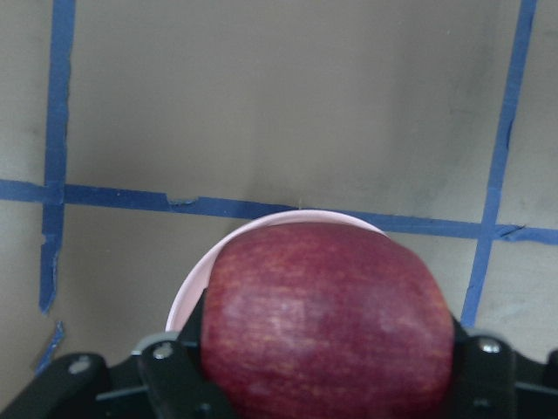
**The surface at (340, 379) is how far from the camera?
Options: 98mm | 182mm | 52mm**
98mm

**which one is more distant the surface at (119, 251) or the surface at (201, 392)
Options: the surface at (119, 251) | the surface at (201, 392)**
the surface at (119, 251)

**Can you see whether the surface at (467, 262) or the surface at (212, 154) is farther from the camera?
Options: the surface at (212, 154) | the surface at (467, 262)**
the surface at (467, 262)

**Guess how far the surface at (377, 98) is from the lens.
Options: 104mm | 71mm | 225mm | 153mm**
225mm

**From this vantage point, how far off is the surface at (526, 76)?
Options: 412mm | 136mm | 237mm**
237mm

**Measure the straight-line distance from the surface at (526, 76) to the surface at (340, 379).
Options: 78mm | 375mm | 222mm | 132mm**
222mm

